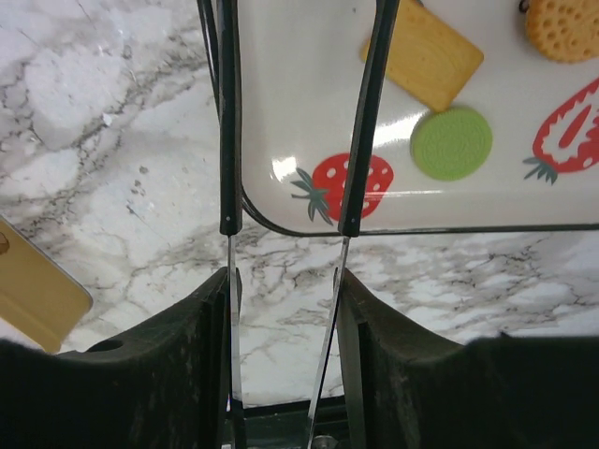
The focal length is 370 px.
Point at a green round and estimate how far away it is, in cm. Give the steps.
Position in the image: (452, 142)
Endpoints: (413, 159), (490, 131)
Size in pixels = √((490 - 413)² + (159 - 131)²) = 82 px
Actual size ≈ 4.5 cm
Distance from the camera = focal length × actual size / size in pixels = 370 × 4.5 / 82 = 20.3 cm
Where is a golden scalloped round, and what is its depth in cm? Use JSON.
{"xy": [562, 27], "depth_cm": 16.8}
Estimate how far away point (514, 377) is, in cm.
3.1
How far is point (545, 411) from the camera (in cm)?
2.9
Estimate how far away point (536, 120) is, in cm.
20.9
